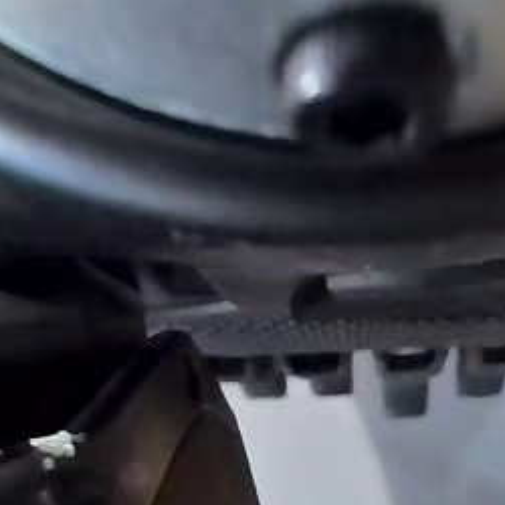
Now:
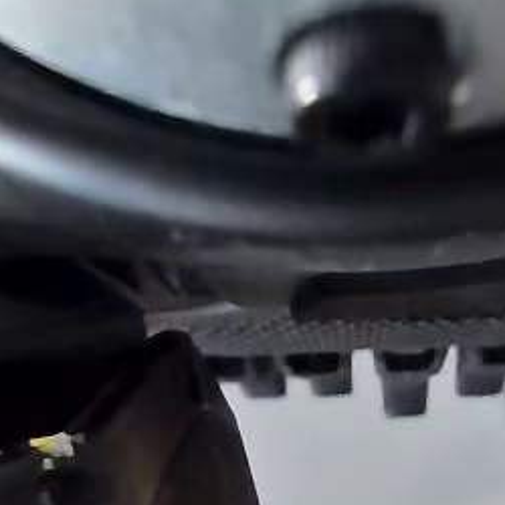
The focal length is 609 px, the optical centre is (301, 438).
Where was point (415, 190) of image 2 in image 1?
on the gripper
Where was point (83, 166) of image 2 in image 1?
on the gripper
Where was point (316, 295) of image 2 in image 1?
on the gripper
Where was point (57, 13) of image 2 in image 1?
moved
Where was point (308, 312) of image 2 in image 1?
on the gripper
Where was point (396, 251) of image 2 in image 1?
on the gripper
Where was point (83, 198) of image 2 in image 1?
on the gripper
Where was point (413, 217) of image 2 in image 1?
on the gripper
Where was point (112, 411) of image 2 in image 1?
on the gripper
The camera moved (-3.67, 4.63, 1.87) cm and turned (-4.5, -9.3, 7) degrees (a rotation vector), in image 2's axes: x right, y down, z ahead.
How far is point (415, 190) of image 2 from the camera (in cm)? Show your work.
In image 1: it moves with the camera, so can't triangulate
Depth ≈ 6.1 cm
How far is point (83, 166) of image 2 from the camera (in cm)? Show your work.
In image 1: it moves with the camera, so can't triangulate
Depth ≈ 4.8 cm
